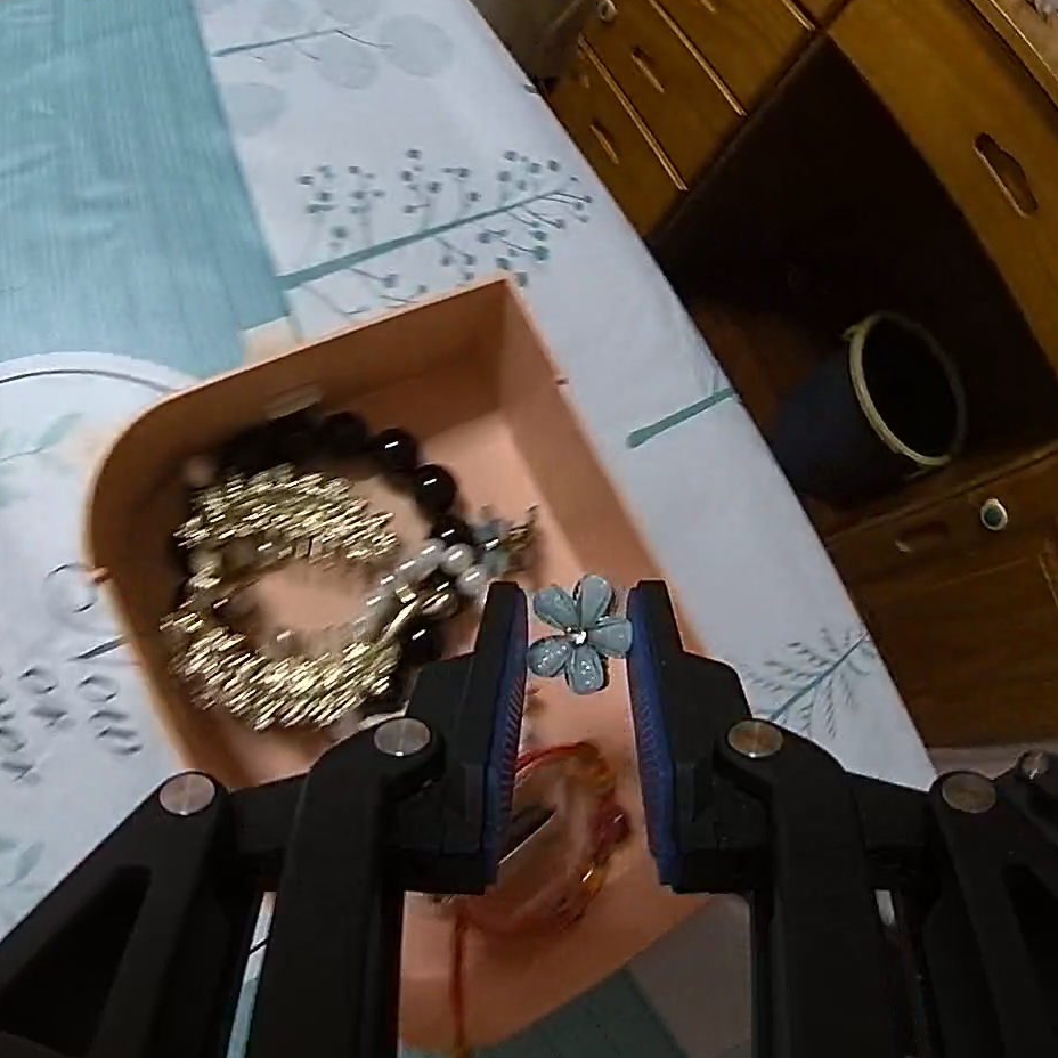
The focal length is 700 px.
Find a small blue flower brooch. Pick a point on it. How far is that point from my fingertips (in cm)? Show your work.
Where the fingertips would meet: pixel (563, 612), depth ≈ 13.1 cm
Small blue flower brooch: pixel (577, 634), depth ≈ 13.0 cm
Ahead = object depth − fingertip depth = 13.0 − 13.1 = -0.1 cm
Right of the fingertips ≈ 0.3 cm
Down from the fingertips ≈ 0.4 cm
Total distance = √(ahead² + right² + down²) = √((-0.1)² + 0.3² + 0.4²) = 0.5 cm
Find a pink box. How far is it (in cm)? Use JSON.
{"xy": [388, 364], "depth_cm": 19.5}
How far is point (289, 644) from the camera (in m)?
0.18
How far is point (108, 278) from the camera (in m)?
0.20
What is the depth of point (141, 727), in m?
0.16
